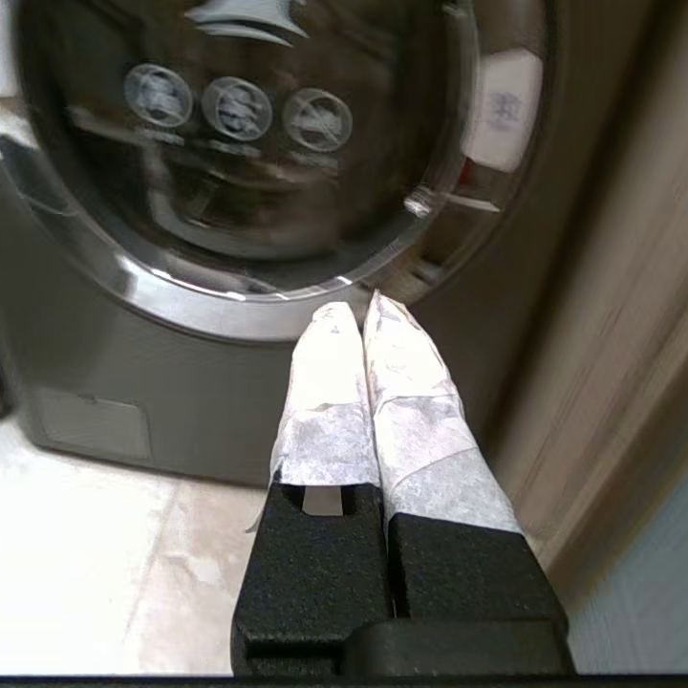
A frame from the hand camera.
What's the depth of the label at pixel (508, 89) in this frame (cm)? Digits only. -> 54.6
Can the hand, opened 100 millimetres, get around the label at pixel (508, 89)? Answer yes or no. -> Yes.
